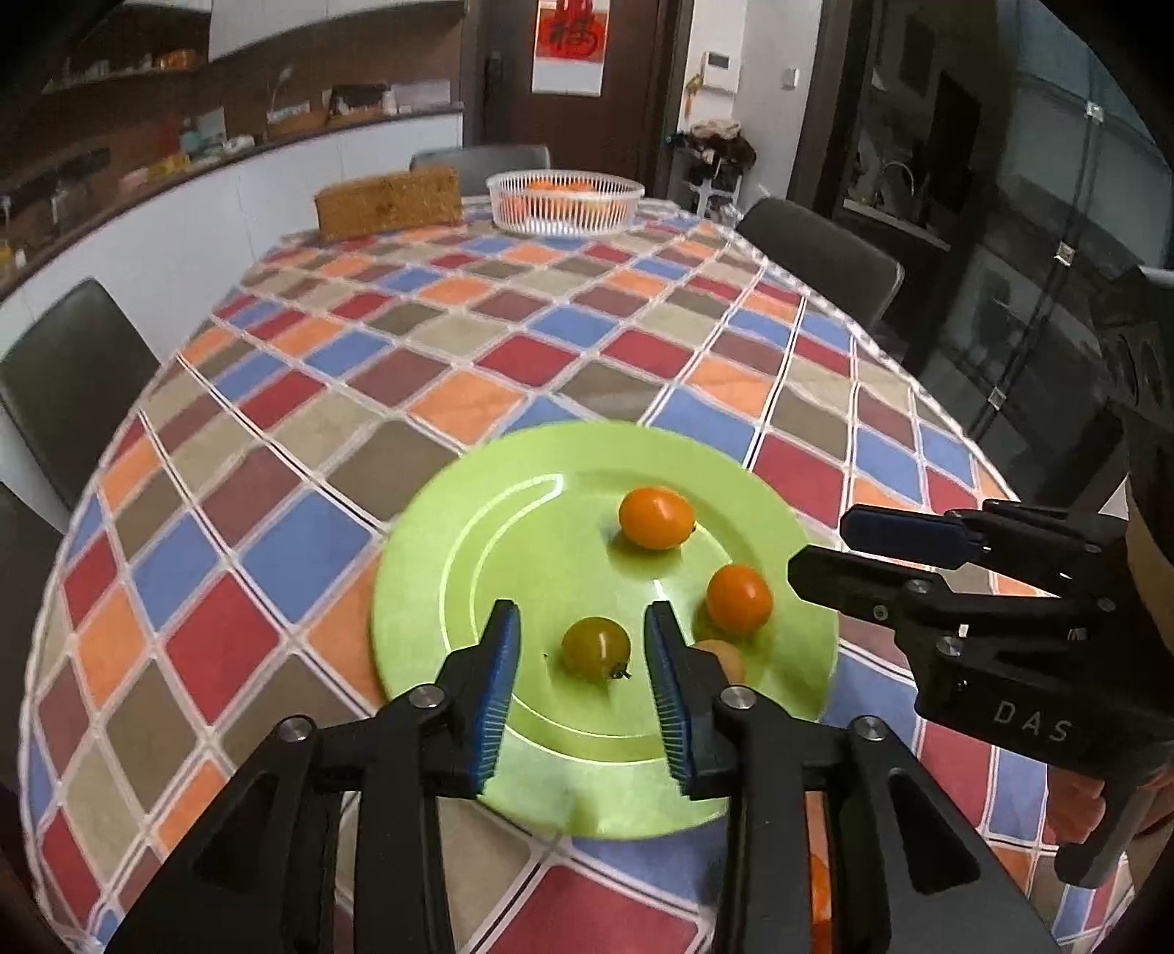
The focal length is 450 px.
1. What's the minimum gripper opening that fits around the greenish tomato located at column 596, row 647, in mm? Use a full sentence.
The greenish tomato located at column 596, row 647 has a width of 28 mm.
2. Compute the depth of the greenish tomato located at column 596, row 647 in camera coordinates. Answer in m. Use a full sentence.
Relative to the camera, the greenish tomato located at column 596, row 647 sits at a depth of 0.171 m.
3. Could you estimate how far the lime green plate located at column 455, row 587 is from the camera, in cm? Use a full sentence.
The estimated depth of the lime green plate located at column 455, row 587 from the camera is 20.1 cm.
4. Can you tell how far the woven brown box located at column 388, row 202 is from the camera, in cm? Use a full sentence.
From the viewpoint of this photo, the woven brown box located at column 388, row 202 is 57.7 cm away.
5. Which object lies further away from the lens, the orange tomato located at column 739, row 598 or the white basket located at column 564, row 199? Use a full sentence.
Given the orange tomato located at column 739, row 598 and the white basket located at column 564, row 199, the farther one from the lens is the white basket.
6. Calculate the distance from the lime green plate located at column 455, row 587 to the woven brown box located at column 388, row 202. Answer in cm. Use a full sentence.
The distance of the lime green plate located at column 455, row 587 from the woven brown box located at column 388, row 202 is about 70.0 cm.
